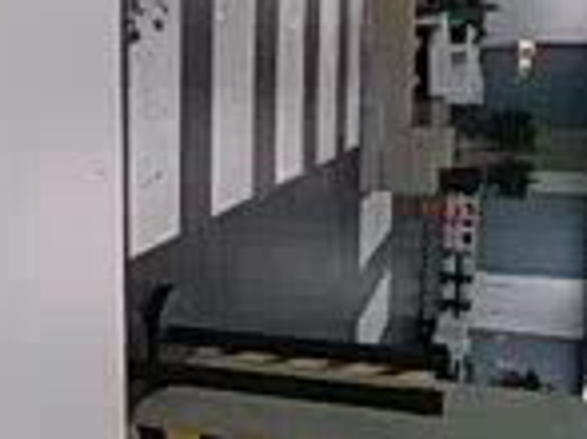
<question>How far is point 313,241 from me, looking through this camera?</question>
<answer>5.03 m</answer>
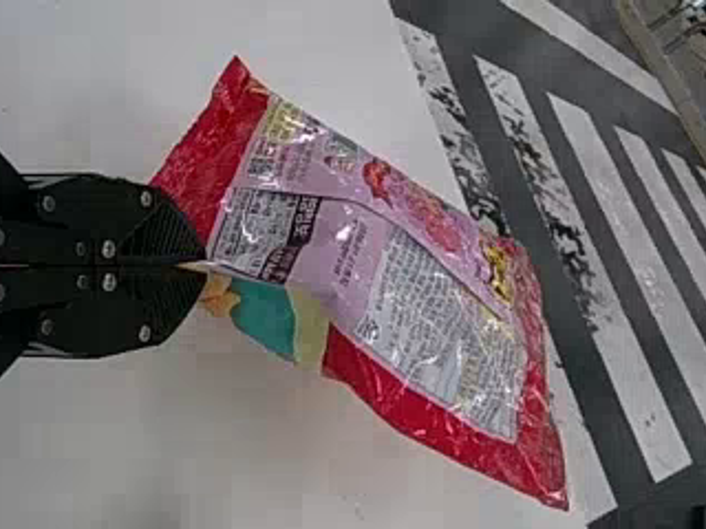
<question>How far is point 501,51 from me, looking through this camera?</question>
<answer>2.97 m</answer>
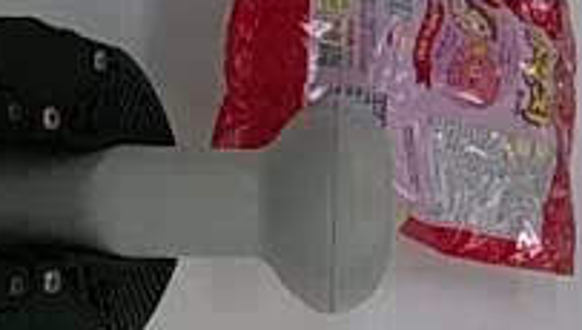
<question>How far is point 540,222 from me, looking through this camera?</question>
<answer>0.36 m</answer>
